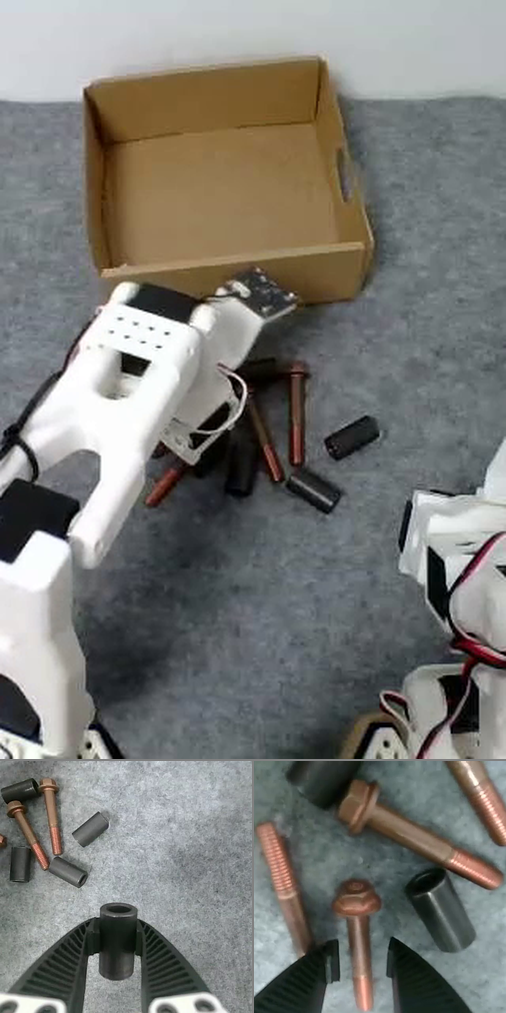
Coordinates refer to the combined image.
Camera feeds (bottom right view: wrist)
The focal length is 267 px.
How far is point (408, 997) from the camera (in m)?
0.081
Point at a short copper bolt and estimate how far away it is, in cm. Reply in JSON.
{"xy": [357, 932], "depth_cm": 11.5}
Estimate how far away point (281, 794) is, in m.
0.091
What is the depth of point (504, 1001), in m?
0.152
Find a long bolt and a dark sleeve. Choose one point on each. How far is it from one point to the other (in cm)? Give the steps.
Long bolt: at (415, 838), depth ≈ 9.3 cm
Dark sleeve: at (440, 909), depth ≈ 10.1 cm
Offset across the image ≈ 2.7 cm
Depth offset = 10.1 - 9.3 = 0.8 cm
Distance = sqrt(offset across the image^2 + depth offset^2) = sqrt(2.7^2 + 0.8^2) = 2.8 cm
